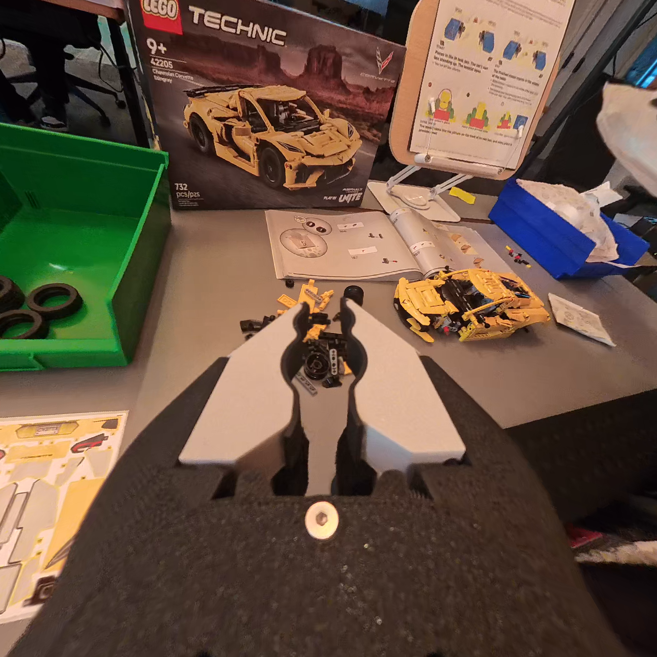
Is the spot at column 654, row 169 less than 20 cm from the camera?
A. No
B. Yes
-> A
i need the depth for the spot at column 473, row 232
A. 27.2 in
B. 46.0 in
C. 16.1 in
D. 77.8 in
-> A
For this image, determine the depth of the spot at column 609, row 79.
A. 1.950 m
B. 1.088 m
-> B
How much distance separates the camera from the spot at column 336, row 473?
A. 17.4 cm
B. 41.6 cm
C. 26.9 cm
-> C
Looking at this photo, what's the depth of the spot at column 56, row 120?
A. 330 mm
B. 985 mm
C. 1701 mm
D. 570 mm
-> C
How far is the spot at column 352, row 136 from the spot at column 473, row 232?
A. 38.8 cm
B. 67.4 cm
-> A
